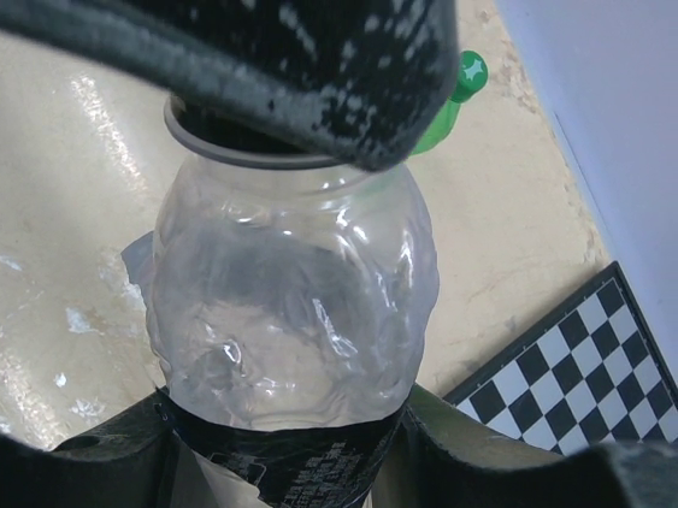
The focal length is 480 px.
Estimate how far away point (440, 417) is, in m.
0.091
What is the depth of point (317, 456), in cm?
7.9
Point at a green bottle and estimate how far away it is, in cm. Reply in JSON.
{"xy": [473, 72], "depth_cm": 32.9}
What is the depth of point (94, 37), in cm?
3.5
